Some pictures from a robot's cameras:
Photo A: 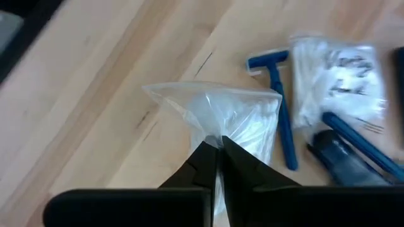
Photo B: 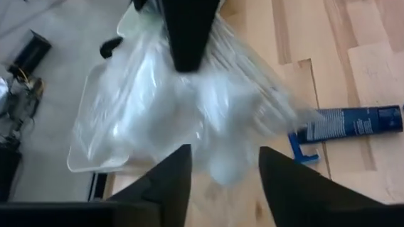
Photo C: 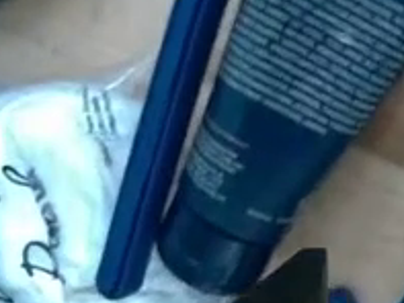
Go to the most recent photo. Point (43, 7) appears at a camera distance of 0.22 metres.
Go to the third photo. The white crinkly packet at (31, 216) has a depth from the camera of 0.20 metres.
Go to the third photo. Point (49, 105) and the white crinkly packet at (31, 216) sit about 0.03 metres from each other.
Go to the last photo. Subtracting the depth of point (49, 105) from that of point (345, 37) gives -0.06 metres.
